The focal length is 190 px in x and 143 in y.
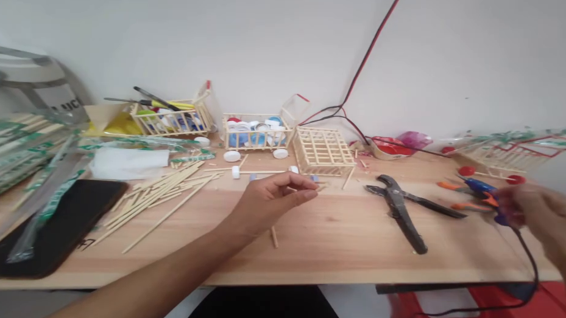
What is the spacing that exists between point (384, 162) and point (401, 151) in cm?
6.1

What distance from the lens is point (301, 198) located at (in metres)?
0.233

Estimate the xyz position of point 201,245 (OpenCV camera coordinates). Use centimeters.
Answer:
(-8.1, 11.5, 19.3)

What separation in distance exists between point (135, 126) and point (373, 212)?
522mm

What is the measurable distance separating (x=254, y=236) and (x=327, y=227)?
0.476 ft

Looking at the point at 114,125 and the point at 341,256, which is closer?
the point at 341,256

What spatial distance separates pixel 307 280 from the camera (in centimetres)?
25.4

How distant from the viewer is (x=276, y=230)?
0.952 ft

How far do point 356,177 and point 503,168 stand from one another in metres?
0.374

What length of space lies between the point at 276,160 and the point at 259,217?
0.235m

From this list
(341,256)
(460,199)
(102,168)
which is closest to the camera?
(341,256)

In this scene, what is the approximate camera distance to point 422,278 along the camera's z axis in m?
0.265

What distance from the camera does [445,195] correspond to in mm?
417

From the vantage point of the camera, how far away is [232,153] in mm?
385

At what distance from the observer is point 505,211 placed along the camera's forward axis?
10.41 inches

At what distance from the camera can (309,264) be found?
0.263 meters

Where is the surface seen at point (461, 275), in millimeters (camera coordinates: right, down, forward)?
(257, 224, 275)

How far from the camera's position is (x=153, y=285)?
175mm

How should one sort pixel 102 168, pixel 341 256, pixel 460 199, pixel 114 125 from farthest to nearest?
pixel 460 199 > pixel 114 125 > pixel 102 168 > pixel 341 256

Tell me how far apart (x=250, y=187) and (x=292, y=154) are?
0.236 meters

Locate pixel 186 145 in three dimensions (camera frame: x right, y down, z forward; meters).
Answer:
(-0.196, -0.037, 0.396)
